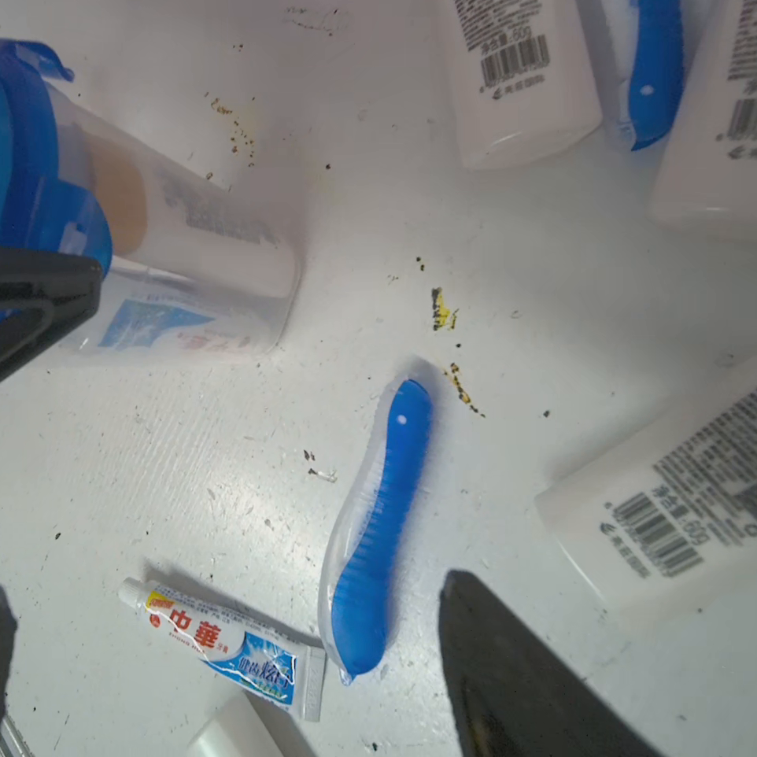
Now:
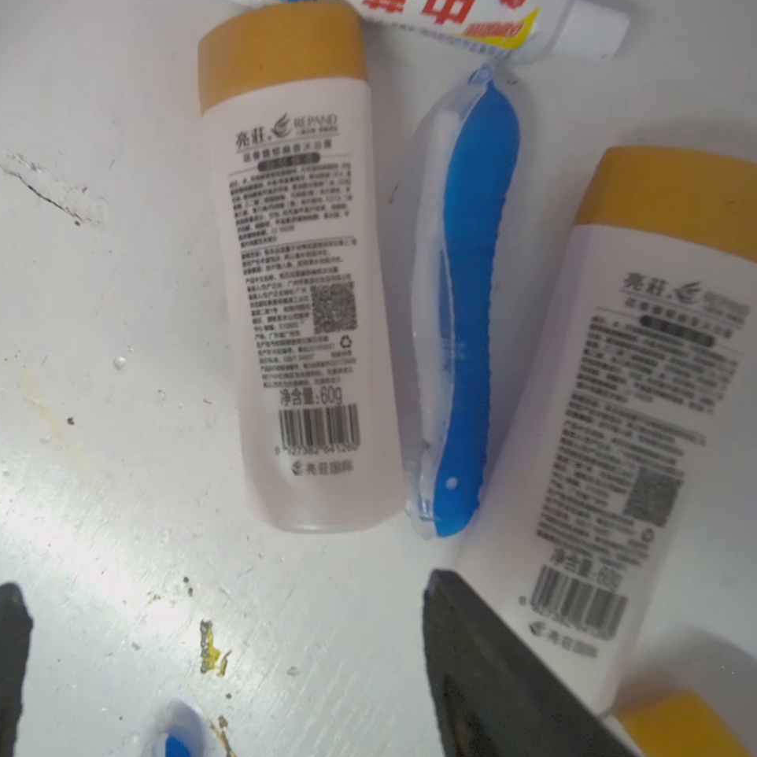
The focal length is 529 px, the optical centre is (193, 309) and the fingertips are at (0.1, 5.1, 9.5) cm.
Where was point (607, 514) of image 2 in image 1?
out of view
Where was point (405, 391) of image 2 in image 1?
[596, 40]
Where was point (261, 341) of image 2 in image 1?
[464, 21]
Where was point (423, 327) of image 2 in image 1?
out of view
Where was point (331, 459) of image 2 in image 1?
[525, 77]
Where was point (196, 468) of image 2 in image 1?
[423, 172]
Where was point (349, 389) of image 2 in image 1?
[538, 25]
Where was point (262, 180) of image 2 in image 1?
out of view
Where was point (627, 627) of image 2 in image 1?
out of view
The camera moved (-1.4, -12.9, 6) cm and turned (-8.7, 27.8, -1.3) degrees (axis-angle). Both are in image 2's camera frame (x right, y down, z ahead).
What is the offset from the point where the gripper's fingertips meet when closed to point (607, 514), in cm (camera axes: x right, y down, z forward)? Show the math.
Same point in image 1: out of view, so can't triangulate
Depth ≈ 11.6 cm
Right of the camera ≈ 9.1 cm
Down from the camera ≈ 4.2 cm
Offset = (right, down, depth) − fingertips = (9.1, 4.2, 11.6) − (0.1, 5.1, 9.5) = (9.0, -0.9, 2.1) cm
Would closing now pinch that exact spot? no
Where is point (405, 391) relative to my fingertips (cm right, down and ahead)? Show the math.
Same point in image 1: (596, 40)
Lens distortion: small
Without the rotation = (596, 40) rotated by (8.7, -27.8, 1.3) degrees = (303, 5)
Parallax in y = 5 − 391 = -386 px
Pixels from centre = 5 − 309 = -304 px
Depth = (focal length × move down − pixels from centre × move ahead) / parallax = (529 × (-12.9) − (-304) × 6) / (-386) = (-6824.1 − (-1824)) / (-386) = -5000.1 / (-386) = 13.0 cm
Right of the camera = (x − centre x) × depth / focal length = (405 − 193) × 13.0 / 529 = 5.2 cm
Down from the camera = (y − centre y) × depth / focal length = (391 − 309) × 13.0 / 529 = 2.0 cm
Offset = (right, down, depth) − fingertips = (5.2, 2.0, 13.0) − (0.1, 5.1, 9.5) = (5.1, -3.1, 3.5) cm
Would closing now pinch that exact spot? no
